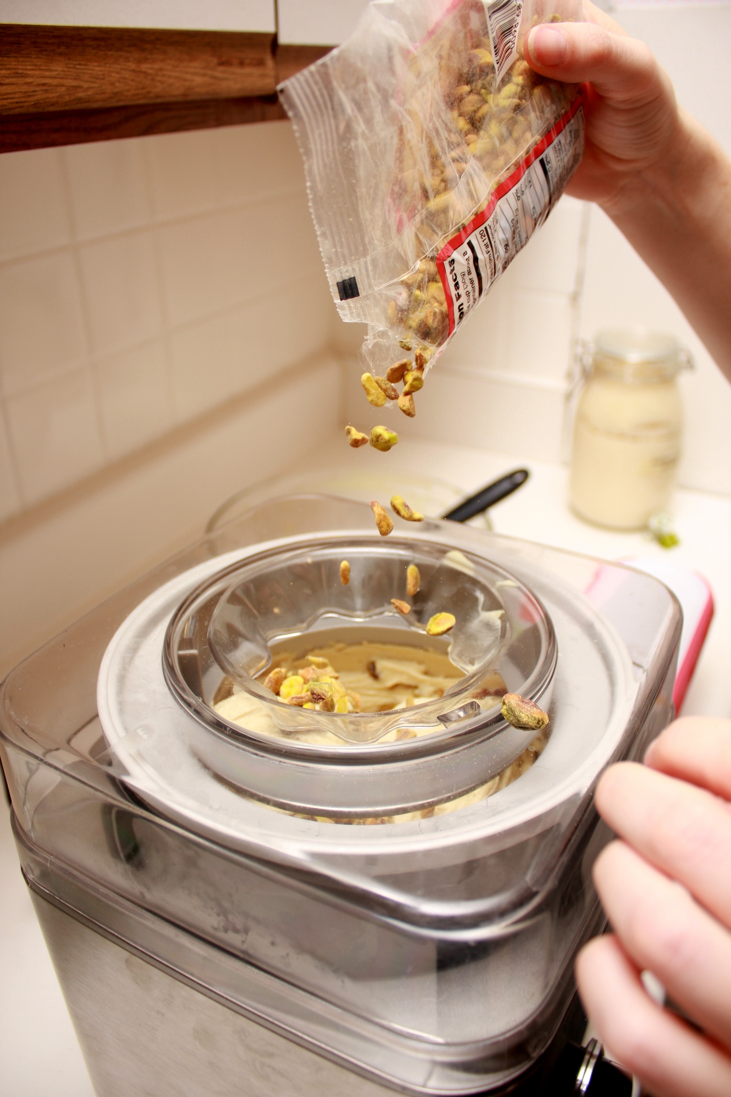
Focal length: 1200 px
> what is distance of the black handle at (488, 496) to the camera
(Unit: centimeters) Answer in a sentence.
The black handle at (488, 496) is at a depth of 81.1 cm.
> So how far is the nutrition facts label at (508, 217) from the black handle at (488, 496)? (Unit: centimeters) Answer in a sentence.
Measured in 3D, the distance from the nutrition facts label at (508, 217) to the black handle at (488, 496) is 26.4 cm.
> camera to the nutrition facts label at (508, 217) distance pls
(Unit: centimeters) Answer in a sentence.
The range from the camera to the nutrition facts label at (508, 217) is 57.8 cm.
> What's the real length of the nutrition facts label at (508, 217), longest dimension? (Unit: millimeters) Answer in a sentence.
From one end to the other, the nutrition facts label at (508, 217) is roughly 126 mm.
